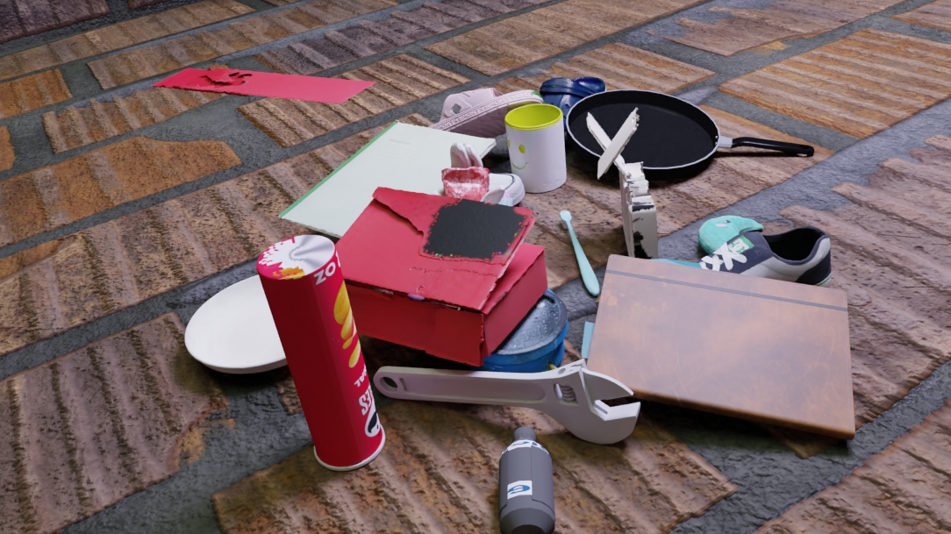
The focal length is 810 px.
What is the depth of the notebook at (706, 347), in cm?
77.5
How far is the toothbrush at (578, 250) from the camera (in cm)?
100.4
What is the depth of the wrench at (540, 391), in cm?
77.2
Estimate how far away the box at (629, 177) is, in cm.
95.6
